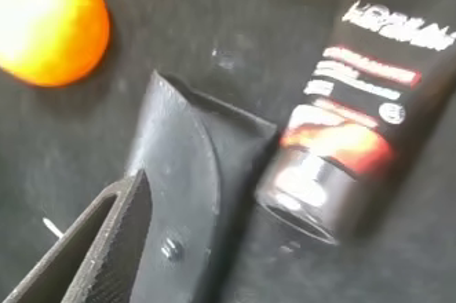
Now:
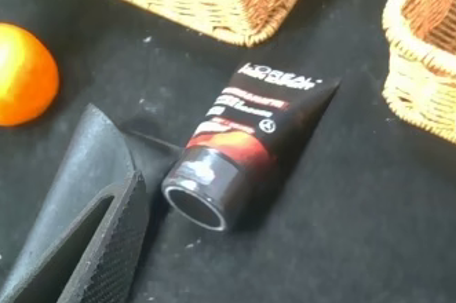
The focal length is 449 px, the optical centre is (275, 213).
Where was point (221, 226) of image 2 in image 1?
[328, 240]
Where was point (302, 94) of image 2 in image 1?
[435, 56]
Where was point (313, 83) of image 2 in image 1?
[450, 37]
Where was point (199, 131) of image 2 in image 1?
[299, 121]
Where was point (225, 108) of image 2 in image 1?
[333, 84]
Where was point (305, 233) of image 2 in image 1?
[431, 247]
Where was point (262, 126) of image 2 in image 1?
[386, 114]
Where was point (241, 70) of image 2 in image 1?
[347, 17]
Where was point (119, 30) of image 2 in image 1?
out of view
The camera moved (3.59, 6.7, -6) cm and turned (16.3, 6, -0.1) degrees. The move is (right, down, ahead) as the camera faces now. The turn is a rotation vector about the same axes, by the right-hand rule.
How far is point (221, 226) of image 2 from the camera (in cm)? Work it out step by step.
In image 1: (328, 240)
Lens distortion: small
Corrected for the turn = (328, 240) rotated by (-16.3, -6, 0.1) degrees = (282, 374)
Parallax in y = 374 - 226 = 148 px
Pixels from centre = 374 - 213 = 161 px
Depth = (focal length * move down - pixels from centre * move ahead) / parallax = (449 * 6.7 - 161 * (-6)) / 148 = (3008.3 - (-966)) / 148 = 3974.3 / 148 = 26.9 cm
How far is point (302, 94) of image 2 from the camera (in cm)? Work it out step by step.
In image 1: (435, 56)
Lens distortion: small
Corrected for the turn = (435, 56) rotated by (-16.3, -6, 0.1) degrees = (377, 193)
Parallax in y = 193 - 94 = 99 px
Pixels from centre = 193 - 213 = -20 px
Depth = (focal length * move down - pixels from centre * move ahead) / parallax = (449 * 6.7 - (-20) * (-6)) / 99 = (3008.3 - 120) / 99 = 2888.3 / 99 = 29.2 cm
